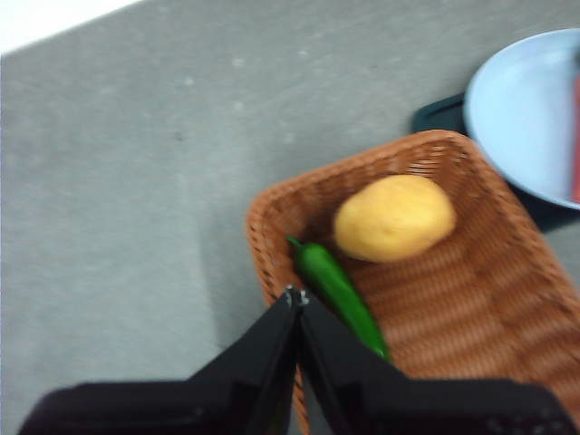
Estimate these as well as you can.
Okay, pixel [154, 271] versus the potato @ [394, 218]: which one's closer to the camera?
The potato @ [394, 218].
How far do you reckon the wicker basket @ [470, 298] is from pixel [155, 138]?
37.9 cm.
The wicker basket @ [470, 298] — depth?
32.9 cm.
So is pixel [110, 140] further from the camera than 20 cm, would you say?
Yes.
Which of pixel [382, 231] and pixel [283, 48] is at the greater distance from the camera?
Pixel [283, 48].
